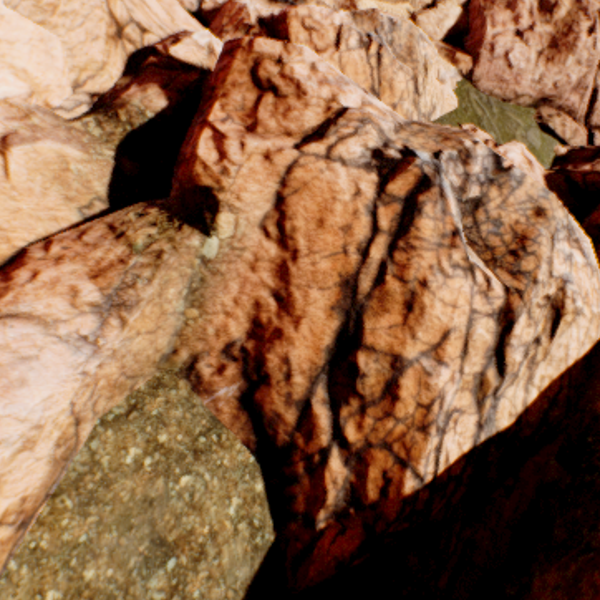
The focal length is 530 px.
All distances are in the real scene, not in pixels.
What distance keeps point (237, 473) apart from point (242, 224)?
4.98 m

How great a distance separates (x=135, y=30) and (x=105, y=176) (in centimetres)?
501

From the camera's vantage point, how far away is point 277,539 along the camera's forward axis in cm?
1094

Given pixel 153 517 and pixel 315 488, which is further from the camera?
pixel 315 488

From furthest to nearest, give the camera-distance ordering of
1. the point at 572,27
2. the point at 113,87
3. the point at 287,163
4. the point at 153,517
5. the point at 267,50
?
the point at 572,27 → the point at 113,87 → the point at 267,50 → the point at 287,163 → the point at 153,517

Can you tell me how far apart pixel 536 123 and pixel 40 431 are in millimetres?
20975

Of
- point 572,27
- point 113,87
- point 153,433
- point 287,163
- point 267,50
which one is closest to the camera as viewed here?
point 153,433

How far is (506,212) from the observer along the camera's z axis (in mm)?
11927

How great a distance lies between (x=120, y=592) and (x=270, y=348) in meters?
4.65

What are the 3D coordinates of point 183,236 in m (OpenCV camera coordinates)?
(-2.27, -1.33, 11.19)

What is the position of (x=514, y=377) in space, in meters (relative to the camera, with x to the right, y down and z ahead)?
(4.90, 1.75, 11.58)

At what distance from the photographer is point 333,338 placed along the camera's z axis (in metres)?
11.0

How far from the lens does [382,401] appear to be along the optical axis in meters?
10.7

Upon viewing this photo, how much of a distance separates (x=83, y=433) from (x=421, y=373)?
6.24 m

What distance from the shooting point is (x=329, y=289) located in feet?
36.3

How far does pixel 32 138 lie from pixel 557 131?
64.1 ft

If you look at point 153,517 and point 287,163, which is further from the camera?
point 287,163

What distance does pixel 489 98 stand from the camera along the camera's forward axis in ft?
68.9

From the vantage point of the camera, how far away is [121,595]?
370 inches

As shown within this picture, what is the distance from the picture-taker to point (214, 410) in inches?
448

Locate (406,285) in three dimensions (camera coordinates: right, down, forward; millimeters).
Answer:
(2257, -305, 10820)

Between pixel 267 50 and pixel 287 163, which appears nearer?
pixel 287 163

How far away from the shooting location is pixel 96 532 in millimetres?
9579
